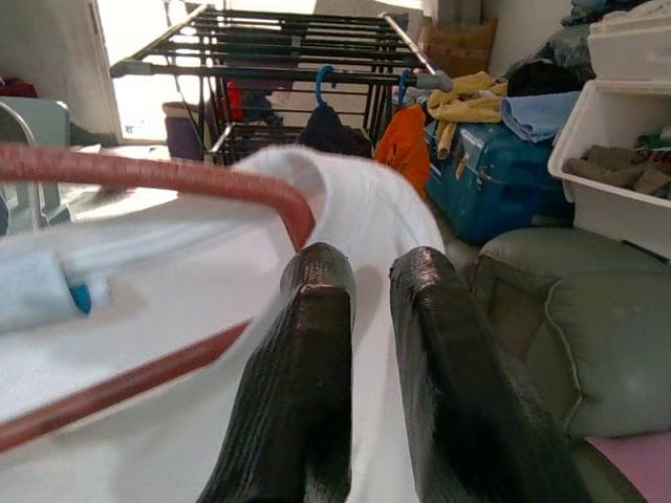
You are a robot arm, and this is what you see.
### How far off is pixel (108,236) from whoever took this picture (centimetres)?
12.4 centimetres

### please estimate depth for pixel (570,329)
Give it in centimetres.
60.8 centimetres

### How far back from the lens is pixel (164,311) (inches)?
5.2 inches

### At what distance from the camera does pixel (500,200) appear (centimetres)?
90.7 centimetres

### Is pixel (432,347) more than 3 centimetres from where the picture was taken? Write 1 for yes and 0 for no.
1

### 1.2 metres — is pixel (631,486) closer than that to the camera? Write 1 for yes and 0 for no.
1

